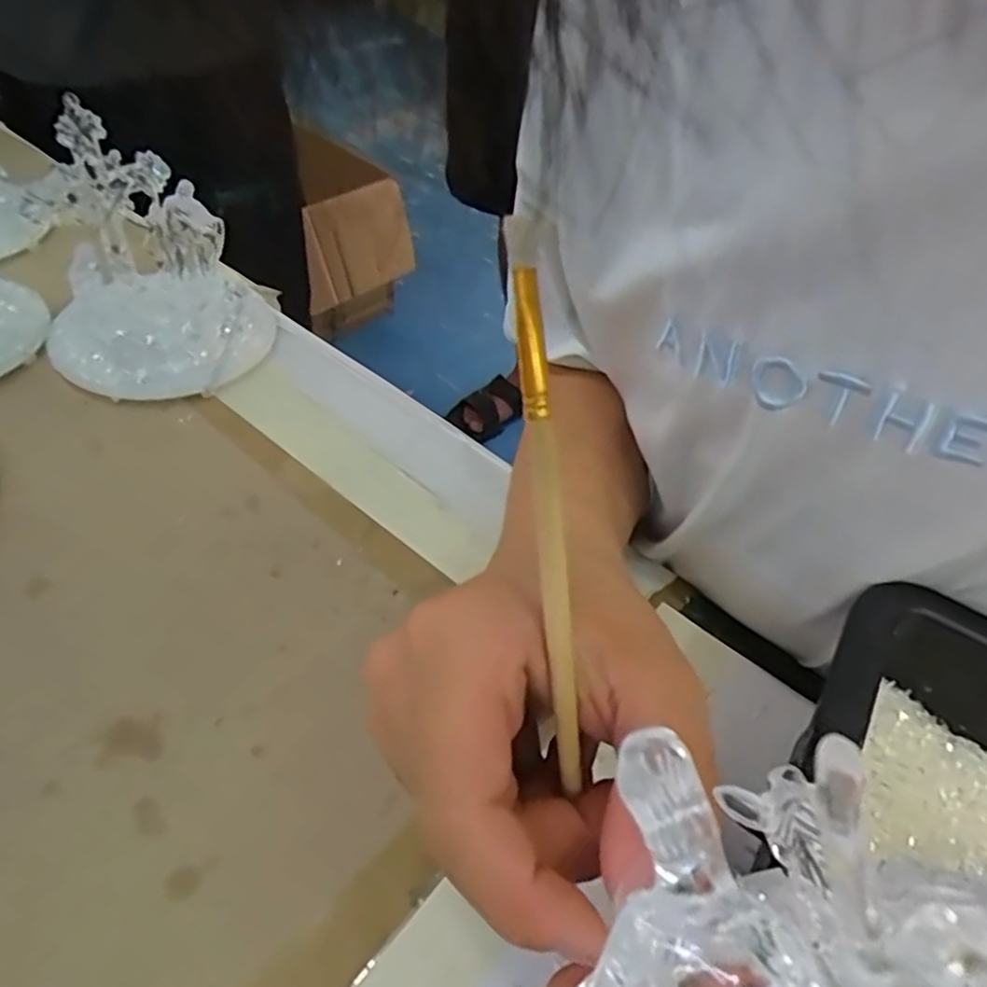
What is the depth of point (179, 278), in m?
0.338
